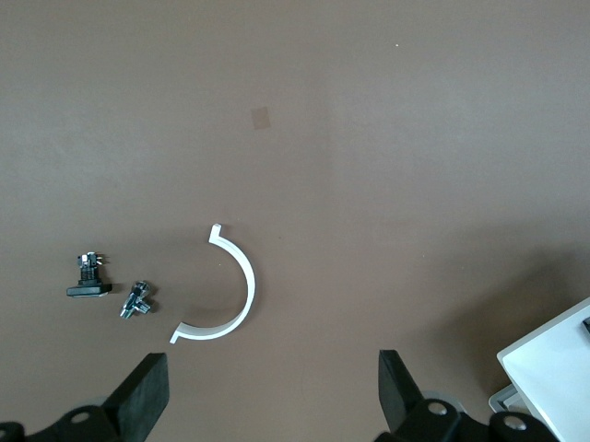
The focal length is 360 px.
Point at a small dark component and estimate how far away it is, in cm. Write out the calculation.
Location: (90, 287)
Edges: (89, 252), (89, 296)
Apparent size = 296 - 252 = 44 px
True size ≈ 6.6 cm
Depth = focal length · true size / apparent size = 360 · 6.6 / 44 = 54.0 cm
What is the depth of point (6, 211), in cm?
53.0
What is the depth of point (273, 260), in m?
0.539
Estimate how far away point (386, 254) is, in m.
0.536
